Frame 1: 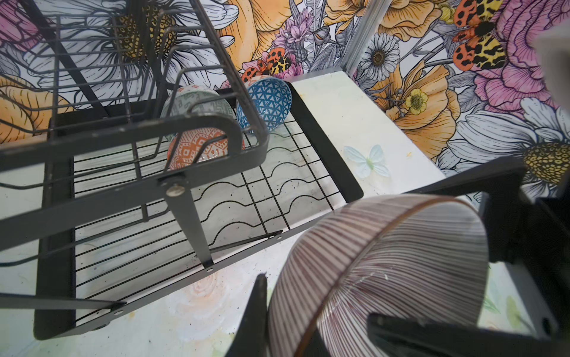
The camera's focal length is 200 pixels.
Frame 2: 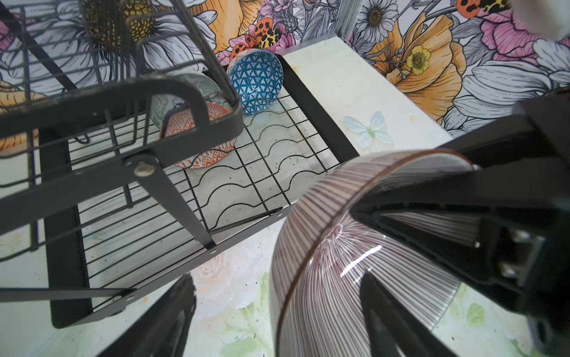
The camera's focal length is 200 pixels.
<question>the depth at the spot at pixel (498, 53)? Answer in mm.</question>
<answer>399 millimeters</answer>
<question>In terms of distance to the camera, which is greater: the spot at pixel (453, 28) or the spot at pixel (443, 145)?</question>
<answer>the spot at pixel (453, 28)</answer>
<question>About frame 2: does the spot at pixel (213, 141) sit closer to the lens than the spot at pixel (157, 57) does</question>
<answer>yes</answer>
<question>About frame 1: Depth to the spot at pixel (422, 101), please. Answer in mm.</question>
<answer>541 millimeters</answer>
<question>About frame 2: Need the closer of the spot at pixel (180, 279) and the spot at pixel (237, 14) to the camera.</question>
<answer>the spot at pixel (180, 279)</answer>
